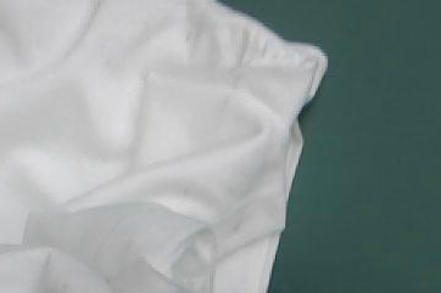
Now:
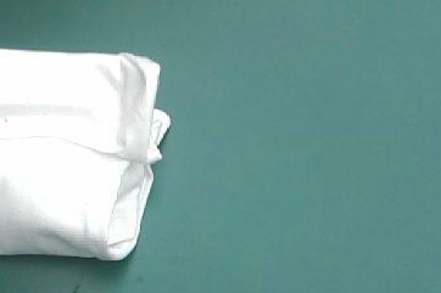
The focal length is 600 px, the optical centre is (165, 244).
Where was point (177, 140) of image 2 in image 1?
[332, 105]
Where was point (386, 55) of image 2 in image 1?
out of view
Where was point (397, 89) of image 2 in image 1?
out of view
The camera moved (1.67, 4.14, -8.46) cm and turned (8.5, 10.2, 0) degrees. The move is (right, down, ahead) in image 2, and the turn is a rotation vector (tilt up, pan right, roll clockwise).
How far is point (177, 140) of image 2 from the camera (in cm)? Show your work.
Match in image 1: (332, 105)
Lens distortion: small
Corrected for the turn = (332, 105) rotated by (-8.5, -10.2, 0) degrees = (219, 199)
Shift in y = 199 - 140 = 59 px
Pixels from centre = 199 - 244 = -45 px
Depth = (focal length × move down - pixels from centre × move ahead) / shift = (600 × 4.14 - (-45) × (-8.46)) / 59 = (2484 - 380.7) / 59 = 2103.3 / 59 = 35.6 cm
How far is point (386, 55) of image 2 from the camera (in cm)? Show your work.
Match in image 1: out of view, so can't triangulate
Estimated depth ≈ 37.0 cm
